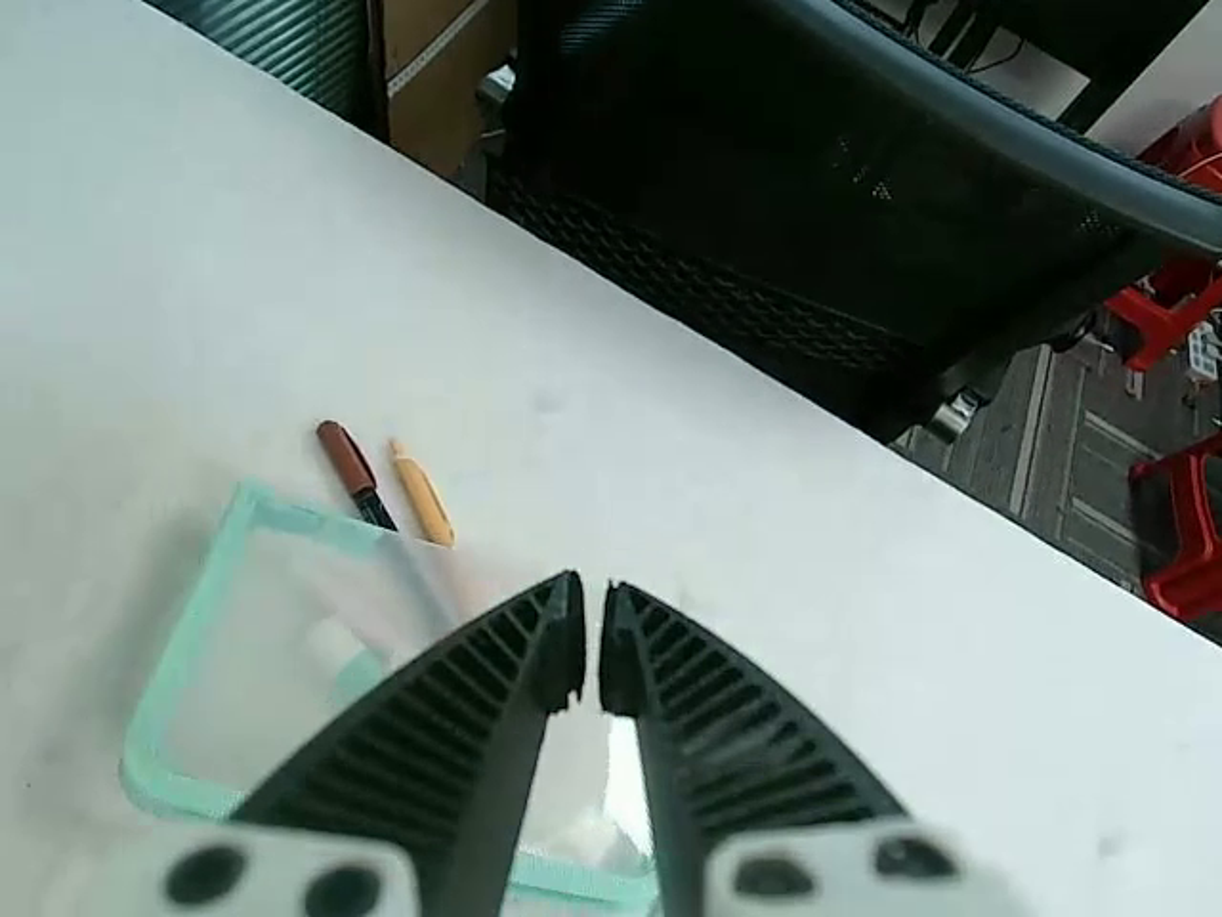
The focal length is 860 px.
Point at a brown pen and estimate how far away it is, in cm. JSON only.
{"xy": [340, 449], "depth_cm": 41.0}
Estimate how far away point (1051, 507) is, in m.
1.555
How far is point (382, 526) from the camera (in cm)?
40.4
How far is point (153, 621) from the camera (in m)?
0.353
